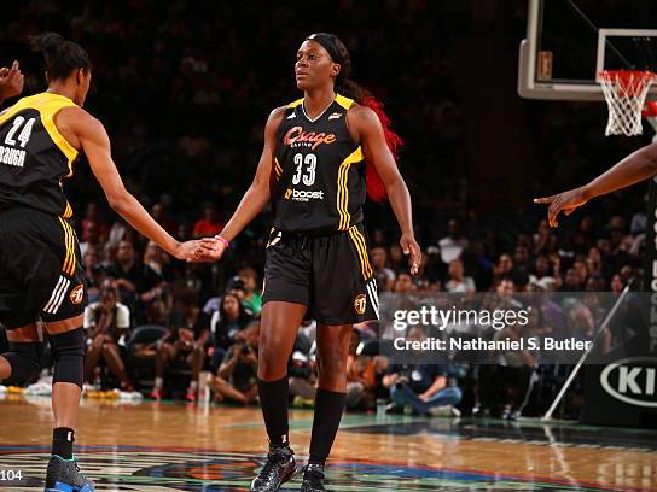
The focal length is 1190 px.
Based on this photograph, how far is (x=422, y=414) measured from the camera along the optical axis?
1376cm

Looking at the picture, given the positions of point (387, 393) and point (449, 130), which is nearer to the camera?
point (387, 393)

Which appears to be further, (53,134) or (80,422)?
(80,422)

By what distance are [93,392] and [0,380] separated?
8361 millimetres

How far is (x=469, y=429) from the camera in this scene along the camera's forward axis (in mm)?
11942

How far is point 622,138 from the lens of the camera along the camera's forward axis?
65.0ft

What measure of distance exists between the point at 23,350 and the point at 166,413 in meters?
6.46

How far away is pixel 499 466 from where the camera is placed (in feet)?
28.4

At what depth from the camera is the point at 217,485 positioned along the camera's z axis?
6.74m

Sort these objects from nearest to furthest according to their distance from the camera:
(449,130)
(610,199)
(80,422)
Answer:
1. (80,422)
2. (610,199)
3. (449,130)

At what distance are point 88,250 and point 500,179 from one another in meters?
8.06

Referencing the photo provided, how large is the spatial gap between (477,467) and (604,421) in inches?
181

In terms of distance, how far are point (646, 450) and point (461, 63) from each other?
43.1 ft

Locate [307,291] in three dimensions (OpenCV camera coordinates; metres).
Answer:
(-0.11, 0.24, 6.35)

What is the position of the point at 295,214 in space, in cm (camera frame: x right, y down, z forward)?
(-18, -17, 640)

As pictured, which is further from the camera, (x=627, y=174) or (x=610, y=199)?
(x=610, y=199)

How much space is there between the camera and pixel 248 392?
46.7 ft

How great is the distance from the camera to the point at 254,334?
1415 centimetres

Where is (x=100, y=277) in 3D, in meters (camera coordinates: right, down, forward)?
(-3.00, 0.42, 15.63)

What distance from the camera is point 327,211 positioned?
635 cm

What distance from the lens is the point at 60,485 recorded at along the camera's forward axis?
5.65 m

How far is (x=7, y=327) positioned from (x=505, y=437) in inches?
247

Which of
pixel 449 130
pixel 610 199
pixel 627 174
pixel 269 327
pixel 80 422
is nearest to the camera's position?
pixel 627 174
